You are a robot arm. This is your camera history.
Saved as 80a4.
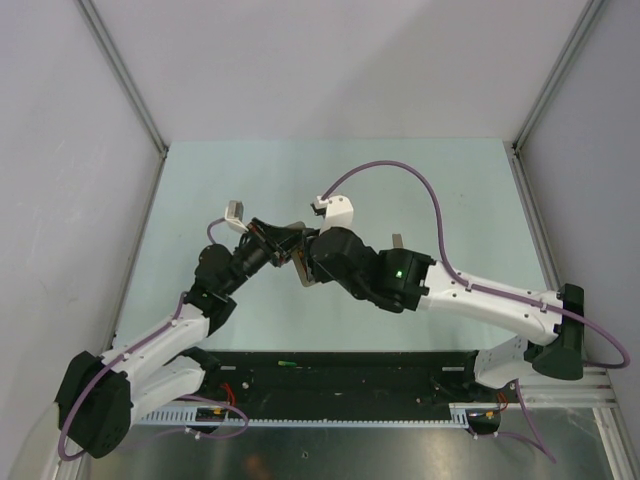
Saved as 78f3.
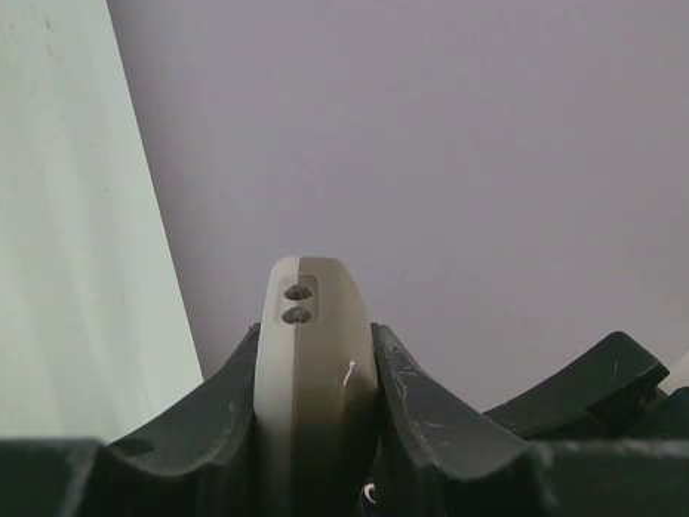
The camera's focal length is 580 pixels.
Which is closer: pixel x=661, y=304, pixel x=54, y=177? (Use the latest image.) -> pixel x=54, y=177
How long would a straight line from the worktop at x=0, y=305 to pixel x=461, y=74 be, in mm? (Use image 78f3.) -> 617
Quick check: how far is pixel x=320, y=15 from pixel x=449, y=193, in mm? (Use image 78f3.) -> 302
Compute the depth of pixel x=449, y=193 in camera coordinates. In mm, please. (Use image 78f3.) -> 794
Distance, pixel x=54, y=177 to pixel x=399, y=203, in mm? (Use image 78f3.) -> 441
